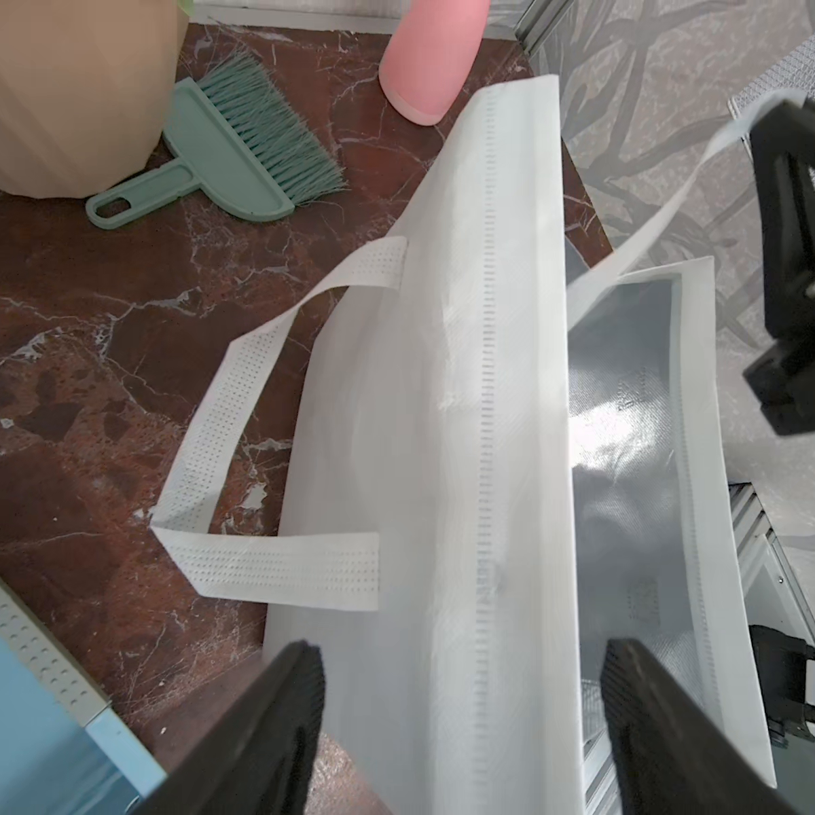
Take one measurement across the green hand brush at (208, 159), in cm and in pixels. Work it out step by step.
Real size ≈ 19.1 cm
Endpoints: (88, 216), (299, 117)
Size in the image = √((299 - 88)² + (216 - 117)²) = 233 px
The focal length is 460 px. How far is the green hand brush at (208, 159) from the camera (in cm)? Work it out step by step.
Depth = focal length × real size / size in the image = 460 × 19.1 / 233 = 37.7 cm
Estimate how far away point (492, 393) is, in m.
0.145
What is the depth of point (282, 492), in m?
0.352
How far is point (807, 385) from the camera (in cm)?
17.1
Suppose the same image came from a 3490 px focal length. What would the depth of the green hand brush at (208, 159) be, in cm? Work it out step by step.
Depth = focal length × real size / size in the image = 3490 × 19.1 / 233 = 286.1 cm
